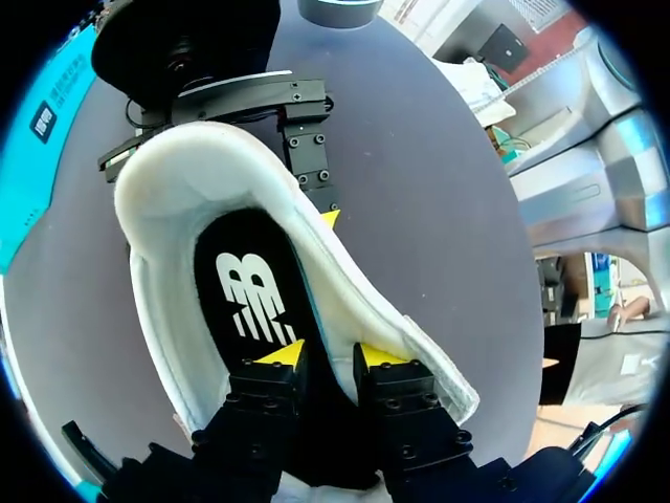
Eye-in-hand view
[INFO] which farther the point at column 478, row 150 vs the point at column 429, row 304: The point at column 478, row 150.
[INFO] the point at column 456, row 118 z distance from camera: 9.6 inches.
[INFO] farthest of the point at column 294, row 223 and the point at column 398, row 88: The point at column 398, row 88.
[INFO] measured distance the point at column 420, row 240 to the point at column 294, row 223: 5.6 inches.
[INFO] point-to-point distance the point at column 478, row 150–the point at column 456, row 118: 2.3 inches.
